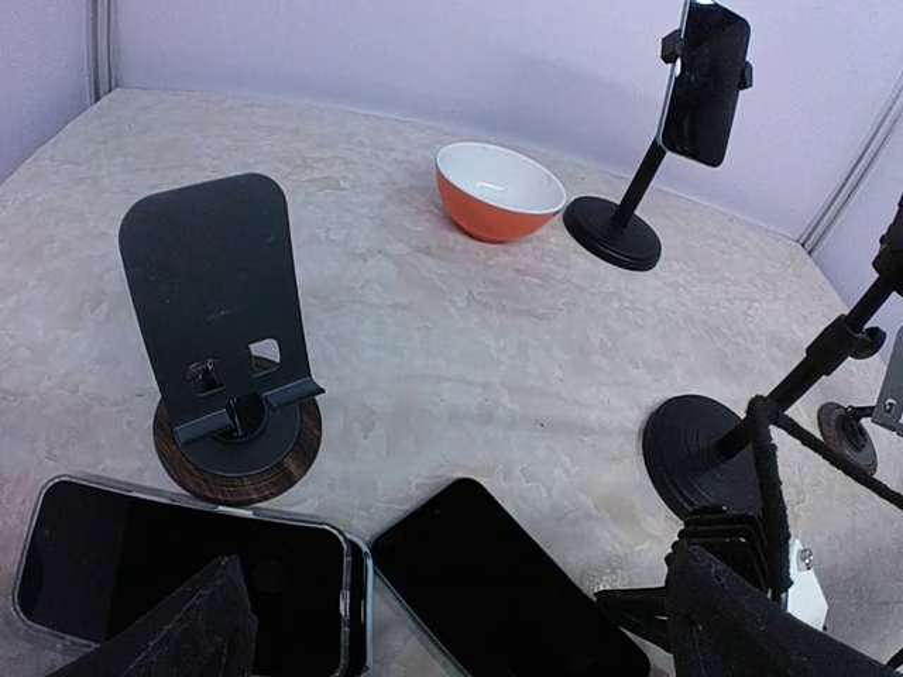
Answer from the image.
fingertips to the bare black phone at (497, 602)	right: 2.0 centimetres; down: 12.1 centimetres; forward: 7.5 centimetres
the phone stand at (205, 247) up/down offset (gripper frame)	up: 4.4 centimetres
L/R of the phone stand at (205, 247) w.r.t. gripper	left
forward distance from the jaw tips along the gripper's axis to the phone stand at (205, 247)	10.4 centimetres
